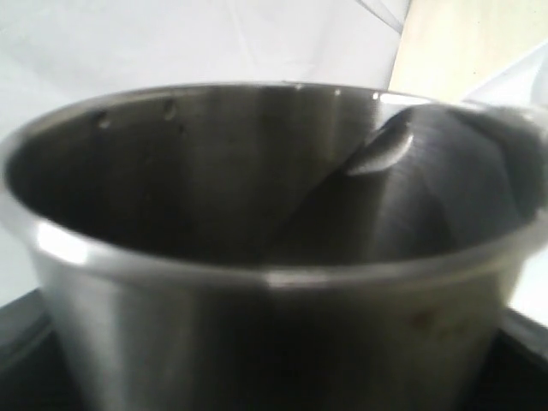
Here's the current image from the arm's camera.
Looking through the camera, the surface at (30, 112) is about 398 millimeters away.
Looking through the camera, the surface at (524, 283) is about 281 millimeters away.
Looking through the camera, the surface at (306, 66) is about 611 millimeters away.
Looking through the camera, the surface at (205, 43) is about 534 millimeters away.
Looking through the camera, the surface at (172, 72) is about 495 millimeters away.
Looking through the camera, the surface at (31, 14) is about 404 millimeters away.
